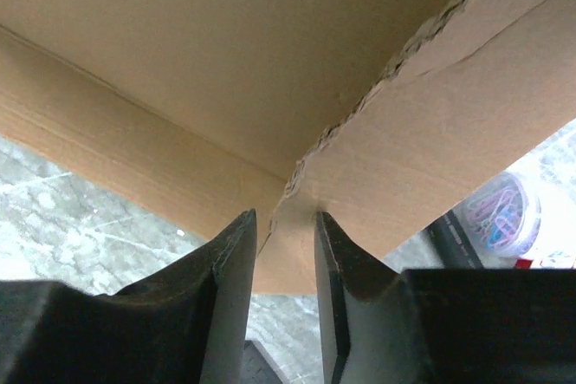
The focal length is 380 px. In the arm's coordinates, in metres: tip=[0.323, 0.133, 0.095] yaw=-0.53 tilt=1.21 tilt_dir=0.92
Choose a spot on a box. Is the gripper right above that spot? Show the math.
Box: pixel (289, 93)
Spot straight below the gripper: (282, 223)
Gap right in the image ≈ 0.004 m
Gap up in the image ≈ 0.064 m
Image right, in the arm's axes = (cos(yaw), sin(yaw)) = (cos(-0.53), sin(-0.53)) = (0.863, -0.506)
Image up, in the arm's axes = (-sin(yaw), cos(yaw)) = (0.506, 0.863)
Move = gap right × image right + gap up × image up = 0.004 × (0.863, -0.506) + 0.064 × (0.506, 0.863) = (0.036, 0.053) m
Goal = tip + move = (0.323, 0.133) + (0.036, 0.053) = (0.359, 0.186) m
Distance to move = √(0.036² + 0.053²) = 0.064 m
Lined up (within 0.02 m)? 0.064 ≥ 0.02, so no
